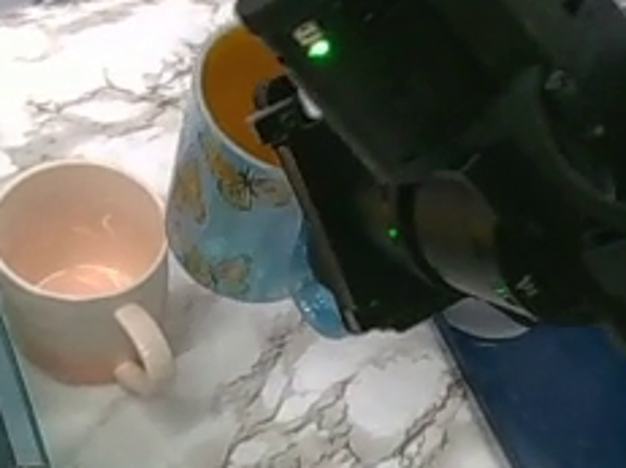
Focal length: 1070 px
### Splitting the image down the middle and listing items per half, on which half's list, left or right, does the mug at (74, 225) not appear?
right

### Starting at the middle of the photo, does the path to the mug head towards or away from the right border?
away from

